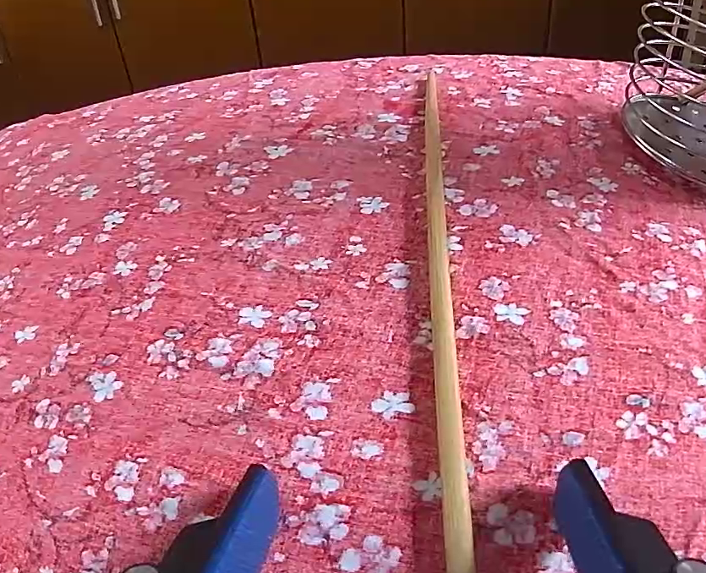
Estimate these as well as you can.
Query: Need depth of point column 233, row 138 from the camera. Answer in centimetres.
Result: Roughly 23.8cm.
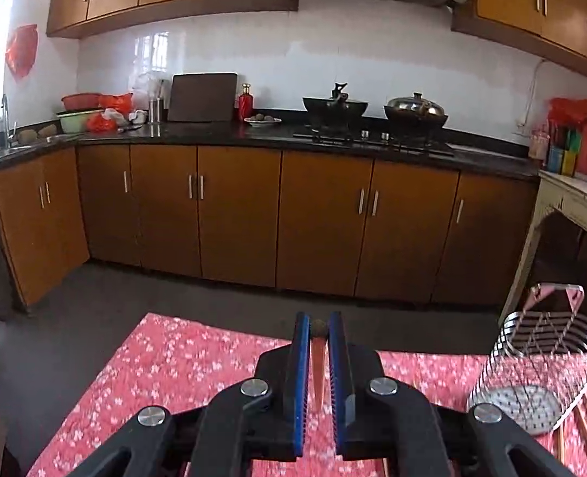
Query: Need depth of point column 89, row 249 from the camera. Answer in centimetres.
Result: Roughly 164.6cm.
